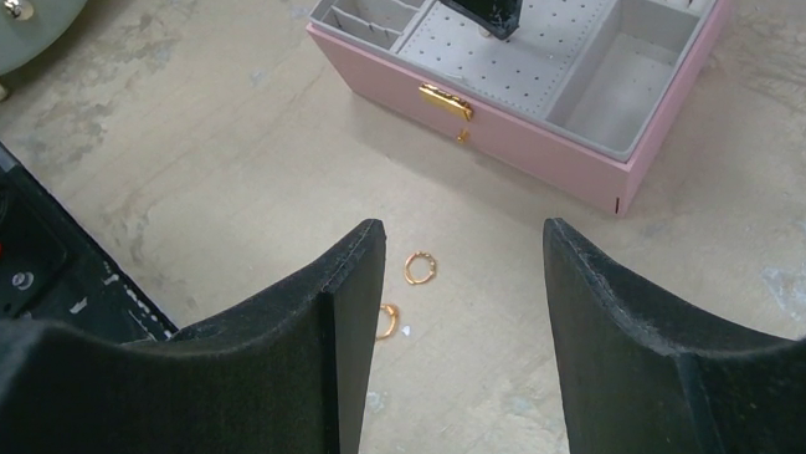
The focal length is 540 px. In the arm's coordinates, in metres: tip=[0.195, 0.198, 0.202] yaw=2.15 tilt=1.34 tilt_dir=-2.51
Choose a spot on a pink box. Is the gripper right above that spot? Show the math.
Pink box: pixel (558, 98)
Where the gripper would land: (536, 336)
Offset right in the image ≈ 0.027 m
Offset up in the image ≈ 0.114 m
Image right, in the arm's axes = (cos(yaw), sin(yaw)) = (cos(2.15), sin(2.15)) = (-0.547, 0.837)
Image up, in the arm's axes = (-sin(yaw), cos(yaw)) = (-0.837, -0.547)
Move = offset right × image right + offset up × image up = 0.027 × (-0.547, 0.837) + 0.114 × (-0.837, -0.547) = (-0.110, -0.040) m
New position = tip + move = (0.195, 0.198) + (-0.110, -0.040) = (0.085, 0.158) m
Length of the move = √((-0.110)² + (-0.040)²) = 0.117 m
Lined up (within 0.02 m)? 0.117 ≥ 0.02, so no
